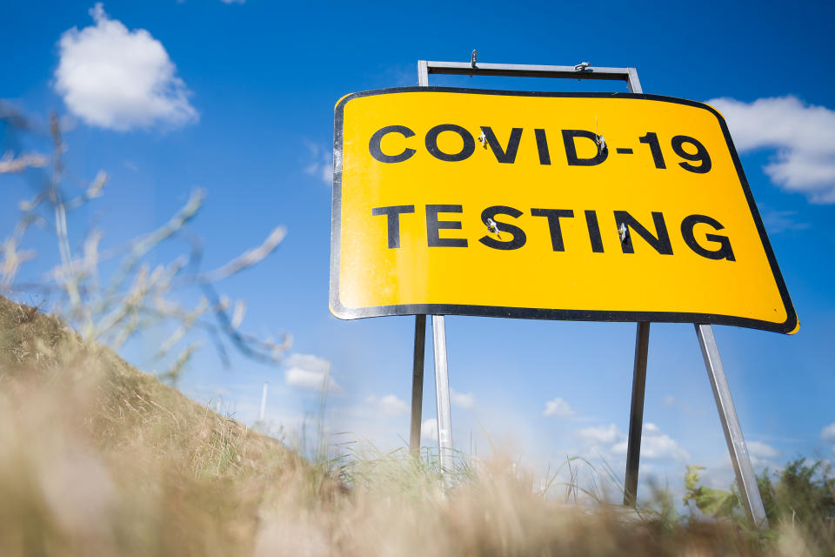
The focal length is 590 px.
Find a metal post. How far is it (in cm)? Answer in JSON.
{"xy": [441, 363], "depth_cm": 132.9}
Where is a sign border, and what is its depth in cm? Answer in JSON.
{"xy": [551, 312], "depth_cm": 138.4}
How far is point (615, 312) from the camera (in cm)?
141.0
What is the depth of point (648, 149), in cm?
165.3
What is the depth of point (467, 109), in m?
1.649
